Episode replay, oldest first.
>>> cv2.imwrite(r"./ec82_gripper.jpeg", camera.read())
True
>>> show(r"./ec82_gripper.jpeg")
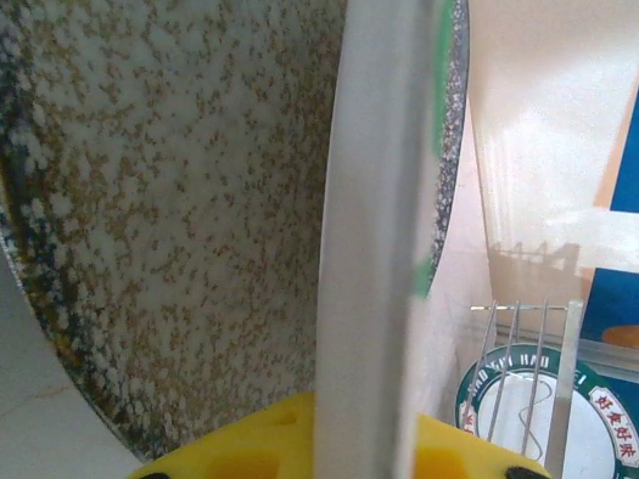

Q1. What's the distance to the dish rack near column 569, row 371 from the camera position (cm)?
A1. 42.8 cm.

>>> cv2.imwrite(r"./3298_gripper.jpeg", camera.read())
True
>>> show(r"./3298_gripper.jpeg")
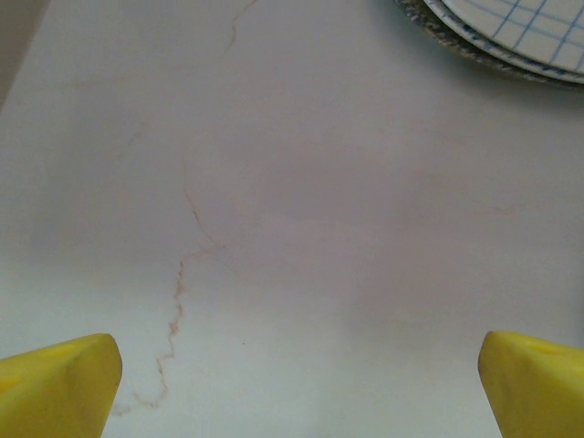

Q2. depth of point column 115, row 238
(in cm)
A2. 24.2 cm.

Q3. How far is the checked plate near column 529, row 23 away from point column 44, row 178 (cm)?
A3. 33.6 cm.

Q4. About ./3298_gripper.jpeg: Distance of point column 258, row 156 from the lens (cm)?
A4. 23.8 cm.

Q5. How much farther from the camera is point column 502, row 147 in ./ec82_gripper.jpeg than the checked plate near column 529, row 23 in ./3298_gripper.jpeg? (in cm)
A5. 26.6 cm.

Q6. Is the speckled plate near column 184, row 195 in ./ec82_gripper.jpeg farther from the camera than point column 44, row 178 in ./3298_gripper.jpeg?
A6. No.

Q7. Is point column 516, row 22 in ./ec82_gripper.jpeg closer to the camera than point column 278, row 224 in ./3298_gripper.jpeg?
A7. No.

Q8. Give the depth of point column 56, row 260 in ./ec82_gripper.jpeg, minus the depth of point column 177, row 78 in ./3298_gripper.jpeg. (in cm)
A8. -18.9 cm.

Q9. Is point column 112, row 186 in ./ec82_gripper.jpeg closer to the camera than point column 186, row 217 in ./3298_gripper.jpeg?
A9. Yes.

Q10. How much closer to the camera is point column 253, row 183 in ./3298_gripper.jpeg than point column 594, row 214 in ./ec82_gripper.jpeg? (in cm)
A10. 27.0 cm.

